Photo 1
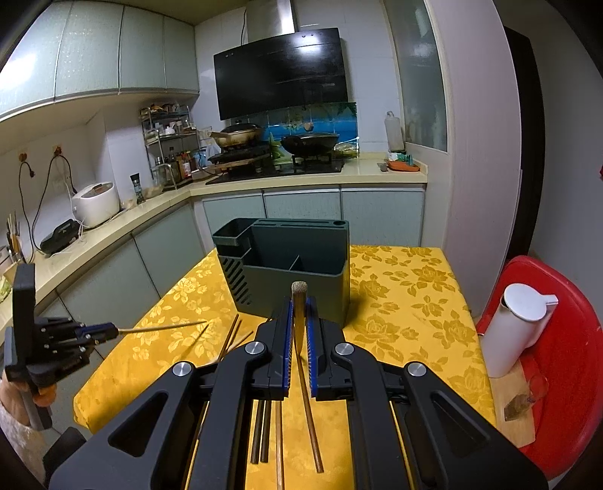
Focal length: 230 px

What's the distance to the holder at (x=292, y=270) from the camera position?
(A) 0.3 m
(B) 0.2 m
(A)
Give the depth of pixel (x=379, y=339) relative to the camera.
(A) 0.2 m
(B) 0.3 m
(B)
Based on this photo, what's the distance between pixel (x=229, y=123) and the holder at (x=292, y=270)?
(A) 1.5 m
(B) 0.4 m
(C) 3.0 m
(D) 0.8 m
(A)
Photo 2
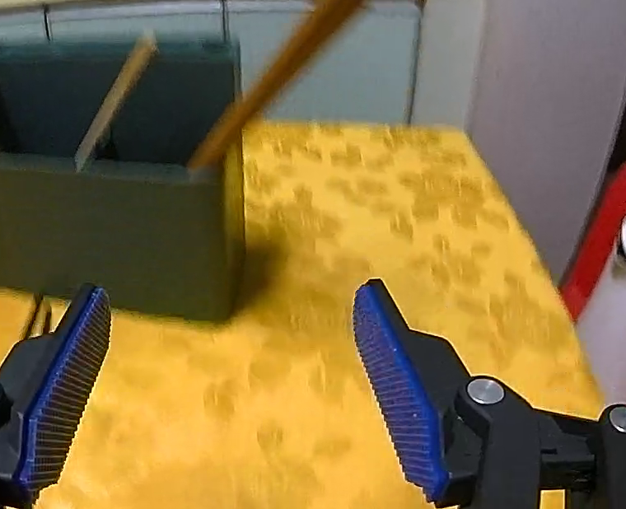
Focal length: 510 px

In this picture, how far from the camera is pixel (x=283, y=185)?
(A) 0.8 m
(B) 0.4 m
(B)
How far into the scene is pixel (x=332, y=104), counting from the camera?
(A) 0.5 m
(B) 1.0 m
(B)
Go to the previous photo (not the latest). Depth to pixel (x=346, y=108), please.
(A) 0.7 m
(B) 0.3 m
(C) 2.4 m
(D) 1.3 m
(D)
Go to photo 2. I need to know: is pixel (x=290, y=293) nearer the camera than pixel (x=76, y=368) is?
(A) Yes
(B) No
(B)
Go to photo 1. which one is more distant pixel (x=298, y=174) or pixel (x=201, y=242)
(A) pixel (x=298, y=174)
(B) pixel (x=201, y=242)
(B)
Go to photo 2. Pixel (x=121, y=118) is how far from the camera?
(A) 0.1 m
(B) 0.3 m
(B)
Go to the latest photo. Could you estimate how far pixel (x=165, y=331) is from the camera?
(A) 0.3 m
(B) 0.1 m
(A)
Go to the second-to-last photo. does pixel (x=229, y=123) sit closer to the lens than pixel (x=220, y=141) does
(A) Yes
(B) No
(B)
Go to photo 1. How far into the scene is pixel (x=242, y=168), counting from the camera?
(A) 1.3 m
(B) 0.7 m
(A)
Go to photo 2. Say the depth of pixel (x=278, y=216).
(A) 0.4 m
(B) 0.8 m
(A)
